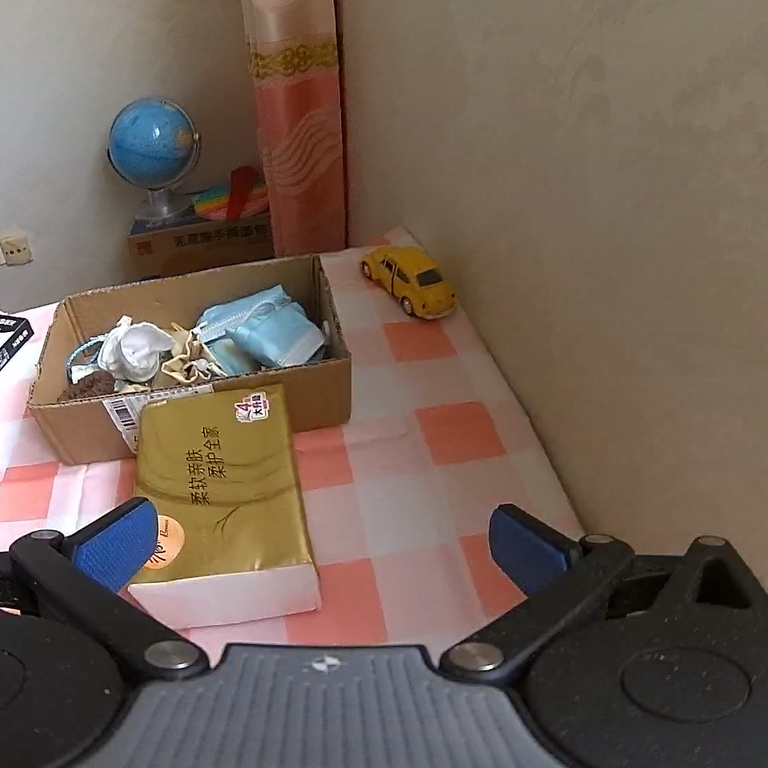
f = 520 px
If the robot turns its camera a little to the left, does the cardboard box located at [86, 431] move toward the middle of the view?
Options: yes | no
yes
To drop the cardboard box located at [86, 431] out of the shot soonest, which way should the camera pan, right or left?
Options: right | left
right
